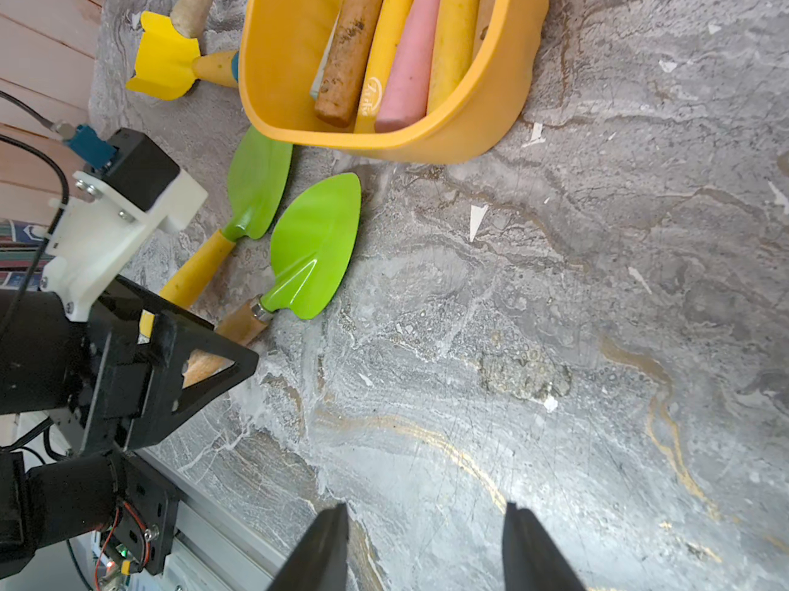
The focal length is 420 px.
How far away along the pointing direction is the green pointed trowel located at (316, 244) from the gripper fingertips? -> 194 mm
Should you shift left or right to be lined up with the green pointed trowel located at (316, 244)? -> left
